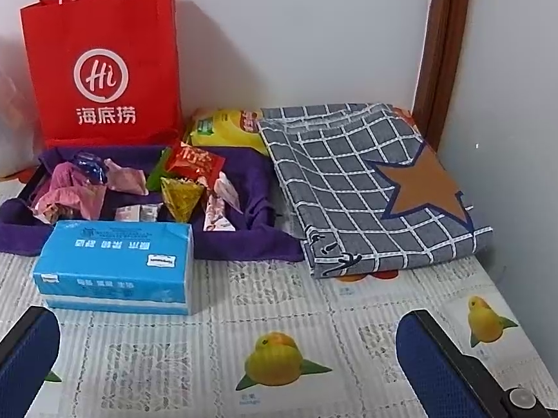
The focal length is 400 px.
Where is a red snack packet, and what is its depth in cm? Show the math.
Pixel: (186, 161)
Endpoints: (170, 154), (218, 174)
Span in pixels = sqrt((218 - 170)^2 + (174 - 154)^2) = 52 px
True span: about 6.9 cm
Distance = focal length * true span / span in pixels = 400 * 6.9 / 52 = 53.1 cm
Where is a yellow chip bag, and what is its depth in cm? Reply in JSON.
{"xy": [236, 129], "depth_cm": 64.2}
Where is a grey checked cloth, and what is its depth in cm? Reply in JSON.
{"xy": [322, 149], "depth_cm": 60.6}
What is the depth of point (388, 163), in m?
0.577
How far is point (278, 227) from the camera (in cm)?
51.0
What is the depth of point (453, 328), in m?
0.358
